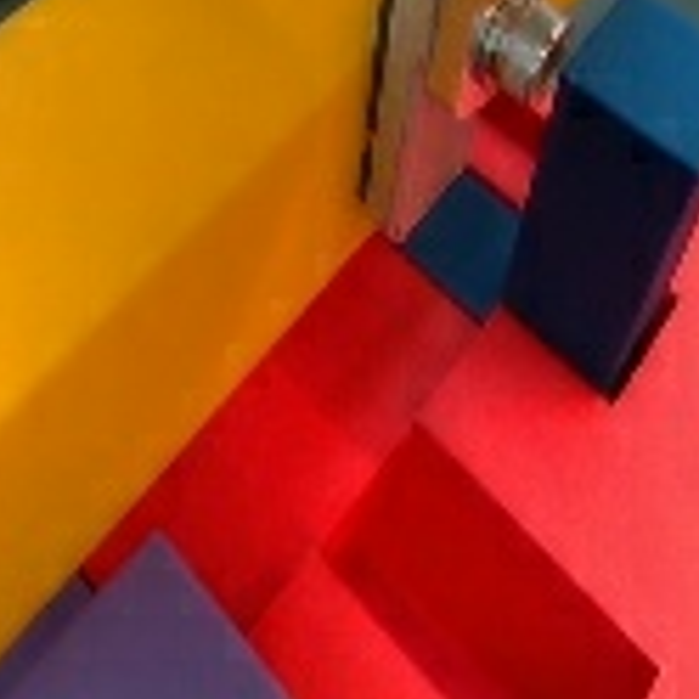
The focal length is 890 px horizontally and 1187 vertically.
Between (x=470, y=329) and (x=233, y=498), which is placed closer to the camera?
(x=233, y=498)

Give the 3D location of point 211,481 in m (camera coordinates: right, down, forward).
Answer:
(-0.032, 0.022, 0.201)

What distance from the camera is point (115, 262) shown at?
3.86 inches

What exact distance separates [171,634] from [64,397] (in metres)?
0.04

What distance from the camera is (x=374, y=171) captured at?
0.13m

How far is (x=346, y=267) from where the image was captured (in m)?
0.23

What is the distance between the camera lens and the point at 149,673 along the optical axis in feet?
0.38

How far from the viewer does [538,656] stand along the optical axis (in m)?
0.21

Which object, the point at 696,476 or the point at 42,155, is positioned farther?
the point at 696,476

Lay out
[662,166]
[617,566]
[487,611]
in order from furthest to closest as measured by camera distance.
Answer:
[487,611], [617,566], [662,166]

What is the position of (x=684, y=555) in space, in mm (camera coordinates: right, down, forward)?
(69, 32, 195)

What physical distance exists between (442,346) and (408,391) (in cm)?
1.4

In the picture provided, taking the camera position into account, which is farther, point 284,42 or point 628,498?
point 628,498

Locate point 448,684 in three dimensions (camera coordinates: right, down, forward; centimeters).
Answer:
(2.3, 6.1, 22.4)

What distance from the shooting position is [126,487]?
4.67 inches

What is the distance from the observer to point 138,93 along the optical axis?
4.28 inches

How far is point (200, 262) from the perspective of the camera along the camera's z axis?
0.11m

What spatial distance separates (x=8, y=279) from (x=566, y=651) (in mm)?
147

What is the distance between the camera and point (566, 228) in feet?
0.64

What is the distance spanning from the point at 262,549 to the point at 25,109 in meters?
0.11

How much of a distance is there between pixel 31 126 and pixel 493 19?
5.8 cm

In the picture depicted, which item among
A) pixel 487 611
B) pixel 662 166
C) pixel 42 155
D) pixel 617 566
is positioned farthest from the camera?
pixel 487 611
